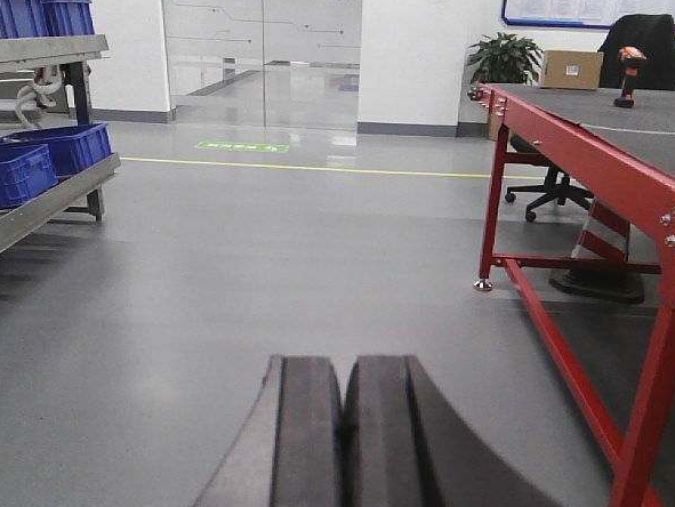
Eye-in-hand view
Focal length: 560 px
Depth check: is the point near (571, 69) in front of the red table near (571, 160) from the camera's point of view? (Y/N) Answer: N
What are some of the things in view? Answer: Worktable, bins, shelf, plant, office chair, striped cone
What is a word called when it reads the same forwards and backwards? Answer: A word that reads the same in both directions is called a palindrome.
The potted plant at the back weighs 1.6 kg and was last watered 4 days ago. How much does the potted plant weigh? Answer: The potted plant weighs 1.6 kg.
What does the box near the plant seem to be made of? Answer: Cardboard
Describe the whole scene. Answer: This is an indoor work area with a smooth gray floor and white walls. A red-framed table stands on the right with a chair and a striped cone near it, and a rack with blue bins is on the left. The dark gripper fingers show at the bottom, and a yellow line crosses the floor further back.
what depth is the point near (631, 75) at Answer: 1.84 meters
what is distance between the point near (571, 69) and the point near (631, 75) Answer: 0.48 meters
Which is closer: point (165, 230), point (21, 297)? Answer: point (21, 297)
